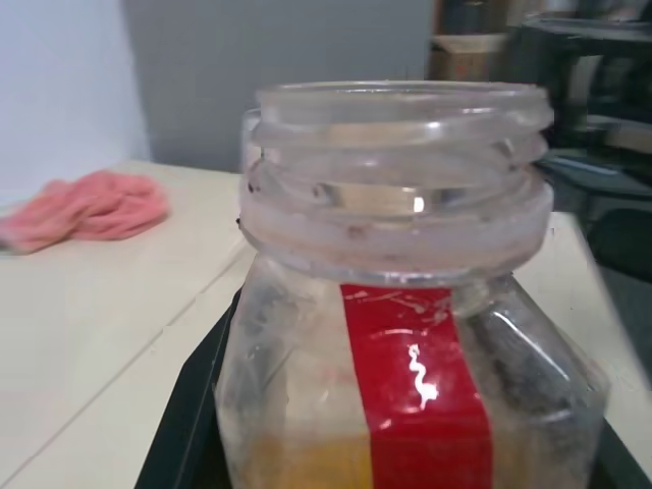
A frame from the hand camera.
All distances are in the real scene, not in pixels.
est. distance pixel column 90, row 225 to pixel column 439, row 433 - 0.55 m
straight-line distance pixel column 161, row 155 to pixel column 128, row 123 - 0.09 m
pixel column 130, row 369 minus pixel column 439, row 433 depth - 0.25 m
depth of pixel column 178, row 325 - 0.37 m
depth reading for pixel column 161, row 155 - 0.84 m
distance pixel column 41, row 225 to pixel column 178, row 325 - 0.27 m
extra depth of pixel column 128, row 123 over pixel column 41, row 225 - 0.30 m
